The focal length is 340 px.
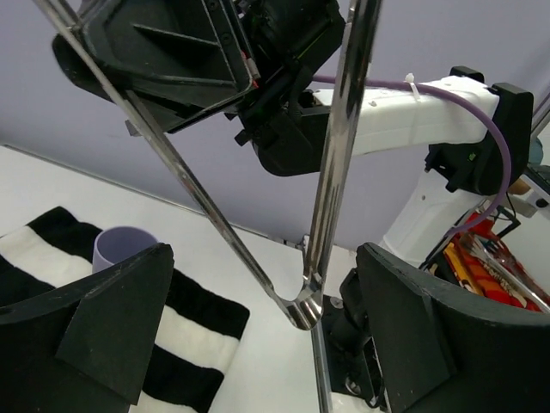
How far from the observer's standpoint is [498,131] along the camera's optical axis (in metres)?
0.329

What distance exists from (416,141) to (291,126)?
0.469ft

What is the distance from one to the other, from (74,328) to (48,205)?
0.587m

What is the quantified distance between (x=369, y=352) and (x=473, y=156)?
1.214 ft

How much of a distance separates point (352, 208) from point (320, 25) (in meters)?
0.577

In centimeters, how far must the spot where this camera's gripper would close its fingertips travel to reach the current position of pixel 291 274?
54.8

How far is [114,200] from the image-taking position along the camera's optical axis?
0.641 metres

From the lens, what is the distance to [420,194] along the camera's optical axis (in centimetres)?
43.0

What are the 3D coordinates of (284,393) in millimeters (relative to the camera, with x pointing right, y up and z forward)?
(10, -251, 461)

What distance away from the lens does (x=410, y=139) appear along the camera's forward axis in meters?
0.328

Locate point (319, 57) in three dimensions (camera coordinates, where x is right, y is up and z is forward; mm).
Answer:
(32, 119, 259)

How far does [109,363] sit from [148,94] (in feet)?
0.305

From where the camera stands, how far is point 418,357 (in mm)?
88

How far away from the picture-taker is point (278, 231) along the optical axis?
813 mm

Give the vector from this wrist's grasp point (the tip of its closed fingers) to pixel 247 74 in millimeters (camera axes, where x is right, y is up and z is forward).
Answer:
(-9, 84, 16)

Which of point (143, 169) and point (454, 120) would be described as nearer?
point (454, 120)

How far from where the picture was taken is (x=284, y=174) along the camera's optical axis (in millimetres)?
286

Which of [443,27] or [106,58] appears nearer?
[106,58]

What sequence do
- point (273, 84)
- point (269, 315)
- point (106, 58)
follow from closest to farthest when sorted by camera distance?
point (106, 58) < point (273, 84) < point (269, 315)

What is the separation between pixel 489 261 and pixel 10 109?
3.614ft

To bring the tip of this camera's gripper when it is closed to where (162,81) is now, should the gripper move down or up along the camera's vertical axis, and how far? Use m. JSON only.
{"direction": "up", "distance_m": 0.064}

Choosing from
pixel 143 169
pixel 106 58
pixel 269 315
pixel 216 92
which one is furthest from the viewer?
pixel 143 169

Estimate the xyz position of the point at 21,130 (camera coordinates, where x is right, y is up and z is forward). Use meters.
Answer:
(-0.530, 0.167, 0.688)

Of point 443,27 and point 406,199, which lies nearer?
point 443,27

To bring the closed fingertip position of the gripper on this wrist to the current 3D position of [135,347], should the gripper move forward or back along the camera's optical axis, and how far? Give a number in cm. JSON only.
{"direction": "back", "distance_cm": 3.8}

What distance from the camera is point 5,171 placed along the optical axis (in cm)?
58.2

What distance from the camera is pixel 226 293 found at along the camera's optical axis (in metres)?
0.564
